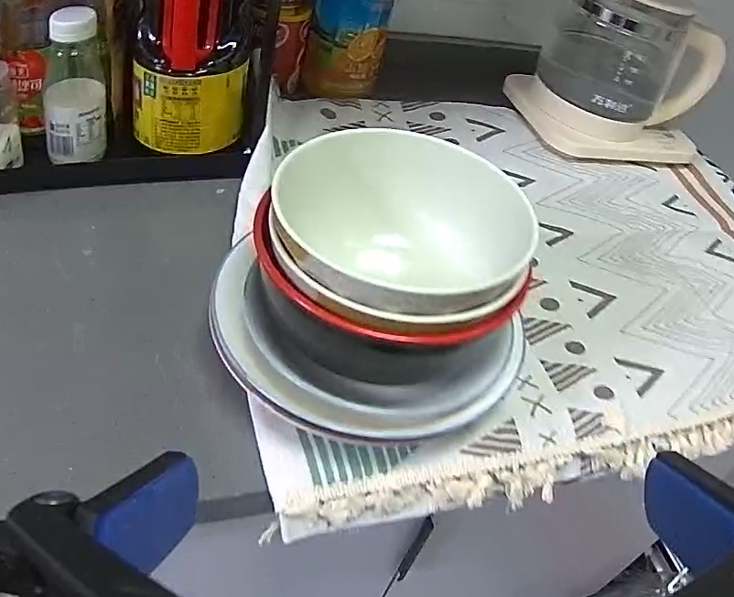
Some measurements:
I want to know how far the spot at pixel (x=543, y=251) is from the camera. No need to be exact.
That's 56 centimetres.
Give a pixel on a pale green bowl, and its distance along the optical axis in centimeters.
(x=404, y=221), 42 centimetres
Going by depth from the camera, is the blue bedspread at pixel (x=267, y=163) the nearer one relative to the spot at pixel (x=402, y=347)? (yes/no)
I'd need a view that shows the blue bedspread, and this one doesn't.
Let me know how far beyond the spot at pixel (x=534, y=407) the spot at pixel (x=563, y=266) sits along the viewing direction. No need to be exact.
I'd say 12 centimetres.
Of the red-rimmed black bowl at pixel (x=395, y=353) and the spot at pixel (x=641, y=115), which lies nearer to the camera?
The red-rimmed black bowl at pixel (x=395, y=353) is nearer the lens.
